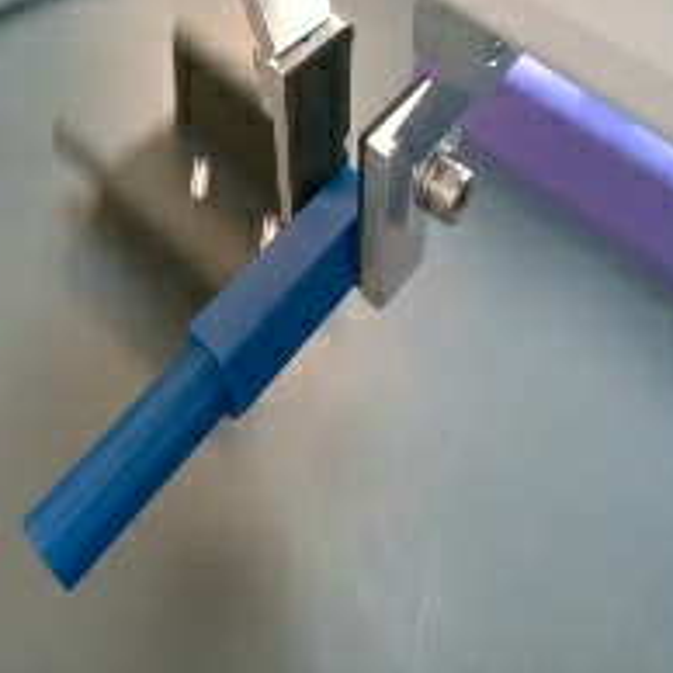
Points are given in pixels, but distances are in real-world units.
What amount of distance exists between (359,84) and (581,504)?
25.8 cm

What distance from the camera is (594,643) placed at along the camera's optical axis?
0.219 metres

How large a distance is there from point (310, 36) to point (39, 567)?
0.172 meters

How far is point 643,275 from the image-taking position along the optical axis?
0.335m

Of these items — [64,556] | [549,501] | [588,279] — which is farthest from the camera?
[588,279]

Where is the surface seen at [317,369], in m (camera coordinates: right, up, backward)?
(-0.009, -0.012, -0.263)

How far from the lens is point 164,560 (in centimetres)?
20.7

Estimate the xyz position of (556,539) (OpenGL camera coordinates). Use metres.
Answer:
(0.097, -0.067, -0.240)

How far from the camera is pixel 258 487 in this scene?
0.229 metres

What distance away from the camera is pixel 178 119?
327 millimetres

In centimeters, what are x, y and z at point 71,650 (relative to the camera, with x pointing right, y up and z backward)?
(-9.4, -8.3, -18.6)

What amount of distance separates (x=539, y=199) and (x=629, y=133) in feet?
0.191

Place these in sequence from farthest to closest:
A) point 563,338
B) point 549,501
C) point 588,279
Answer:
point 588,279, point 563,338, point 549,501

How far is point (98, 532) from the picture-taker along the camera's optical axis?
0.113 meters

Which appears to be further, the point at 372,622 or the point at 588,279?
the point at 588,279

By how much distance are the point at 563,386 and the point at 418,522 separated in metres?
0.105

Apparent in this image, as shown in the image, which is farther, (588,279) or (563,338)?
(588,279)

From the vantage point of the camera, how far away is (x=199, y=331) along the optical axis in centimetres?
12.8

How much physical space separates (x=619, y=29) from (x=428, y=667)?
7.35 inches

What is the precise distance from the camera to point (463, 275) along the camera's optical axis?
31.2 cm

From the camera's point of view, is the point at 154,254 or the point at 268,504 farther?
the point at 154,254

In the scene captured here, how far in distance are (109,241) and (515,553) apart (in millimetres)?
229

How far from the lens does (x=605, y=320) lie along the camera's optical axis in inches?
12.31
